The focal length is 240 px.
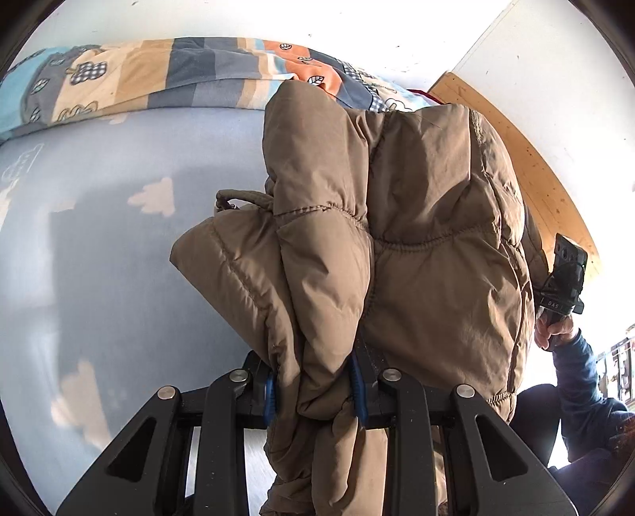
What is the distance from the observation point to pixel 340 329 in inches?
3.50

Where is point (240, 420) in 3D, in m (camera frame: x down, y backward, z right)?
(0.051, -0.066, -0.025)

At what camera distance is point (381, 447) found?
0.282 ft

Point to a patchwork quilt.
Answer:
[158, 83]

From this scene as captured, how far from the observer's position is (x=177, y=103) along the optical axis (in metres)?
0.349

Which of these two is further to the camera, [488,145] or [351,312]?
[488,145]

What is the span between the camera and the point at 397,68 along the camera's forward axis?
0.880m

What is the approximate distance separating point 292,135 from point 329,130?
0.066ft

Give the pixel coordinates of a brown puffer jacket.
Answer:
(417, 237)

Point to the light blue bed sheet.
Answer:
[99, 258]

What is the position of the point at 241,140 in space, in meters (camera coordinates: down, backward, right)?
(-0.245, -0.419, -0.148)

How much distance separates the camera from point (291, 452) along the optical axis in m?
0.086

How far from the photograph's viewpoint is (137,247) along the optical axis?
0.239 metres

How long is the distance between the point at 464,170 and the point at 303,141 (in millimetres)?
109

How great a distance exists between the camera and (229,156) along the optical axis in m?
0.383

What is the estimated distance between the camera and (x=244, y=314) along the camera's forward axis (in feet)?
0.284

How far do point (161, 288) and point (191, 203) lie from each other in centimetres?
13.3

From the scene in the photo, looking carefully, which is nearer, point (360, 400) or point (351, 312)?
point (360, 400)

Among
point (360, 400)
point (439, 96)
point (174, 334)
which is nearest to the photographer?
point (360, 400)

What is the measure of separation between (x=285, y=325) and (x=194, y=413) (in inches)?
1.81
